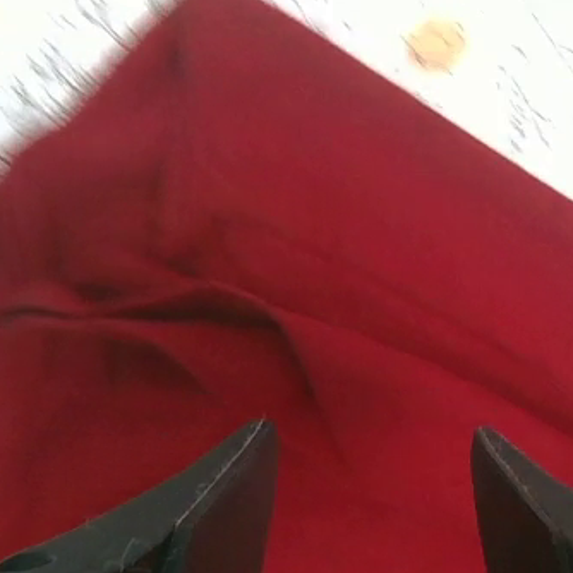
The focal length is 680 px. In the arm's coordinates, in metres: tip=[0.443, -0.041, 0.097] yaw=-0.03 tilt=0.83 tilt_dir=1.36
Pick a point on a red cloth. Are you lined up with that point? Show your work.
Red cloth: at (253, 234)
Where the gripper would land if lowered straight down: (324, 400)
Gap right in the picture ≈ -0.024 m
Gap up in the picture ≈ 0.054 m
Picture right, in the arm's axes = (cos(yaw), sin(yaw)) = (cos(-0.03), sin(-0.03)) = (1.000, -0.030)
Picture up, in the arm's axes = (-sin(yaw), cos(yaw)) = (0.030, 1.000)
Move = gap right · picture right + gap up · picture up = -0.024 · (1.000, -0.030) + 0.054 · (0.030, 1.000) = (-0.022, 0.055) m
Goal = tip + move = (0.443, -0.041) + (-0.022, 0.055) = (0.421, 0.014) m
Length of the move = √((-0.022)² + 0.055²) = 0.059 m
Lined up (within 0.02 m)? 0.059 ≥ 0.02, so no
